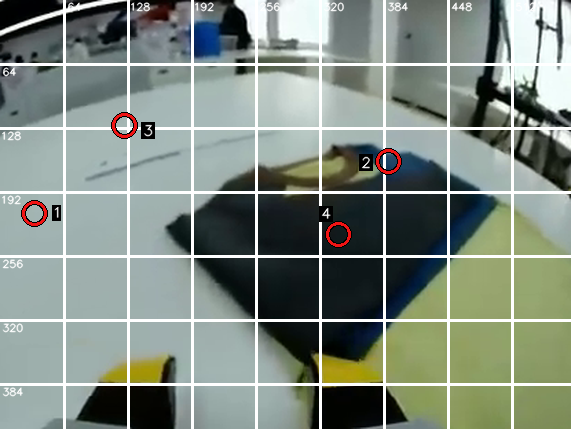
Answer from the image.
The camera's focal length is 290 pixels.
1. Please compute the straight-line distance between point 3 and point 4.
45.3 cm.
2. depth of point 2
34.8 cm.
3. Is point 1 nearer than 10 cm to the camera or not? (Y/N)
N.
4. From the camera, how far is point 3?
46.5 cm.
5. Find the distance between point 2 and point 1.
42.4 cm.
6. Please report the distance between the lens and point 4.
21.7 cm.
